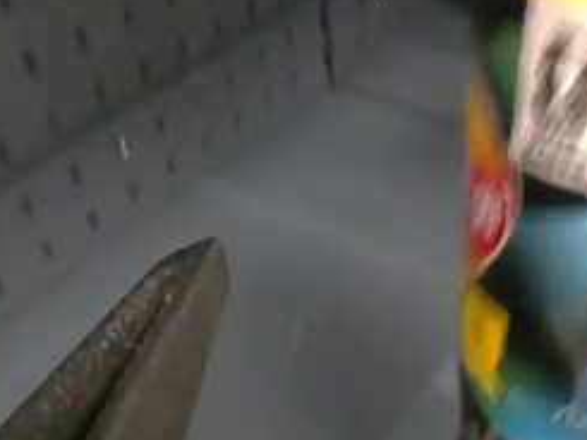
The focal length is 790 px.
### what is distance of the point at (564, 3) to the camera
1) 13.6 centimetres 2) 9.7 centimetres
2)

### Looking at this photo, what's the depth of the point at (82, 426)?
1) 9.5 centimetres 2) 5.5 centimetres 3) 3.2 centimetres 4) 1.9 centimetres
1)

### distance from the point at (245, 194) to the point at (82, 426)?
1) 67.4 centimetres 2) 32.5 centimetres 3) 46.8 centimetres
2)

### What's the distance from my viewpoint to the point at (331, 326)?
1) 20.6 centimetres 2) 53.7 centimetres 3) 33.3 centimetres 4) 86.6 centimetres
3)

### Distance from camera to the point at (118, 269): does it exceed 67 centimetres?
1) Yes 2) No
2)

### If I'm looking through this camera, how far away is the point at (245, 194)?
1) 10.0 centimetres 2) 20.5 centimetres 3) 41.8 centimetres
3)

